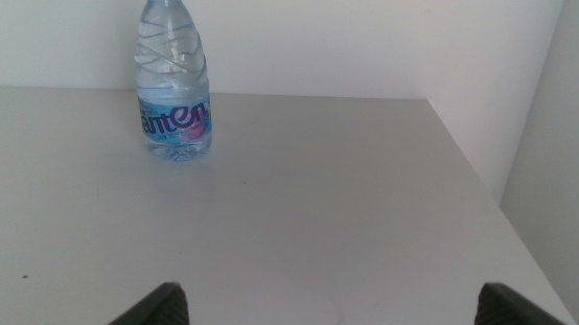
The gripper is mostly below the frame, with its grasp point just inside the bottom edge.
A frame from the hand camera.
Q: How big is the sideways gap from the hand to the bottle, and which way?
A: Left 131 millimetres
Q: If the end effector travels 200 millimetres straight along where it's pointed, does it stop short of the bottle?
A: Yes
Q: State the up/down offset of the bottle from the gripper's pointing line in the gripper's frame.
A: Up 33 millimetres
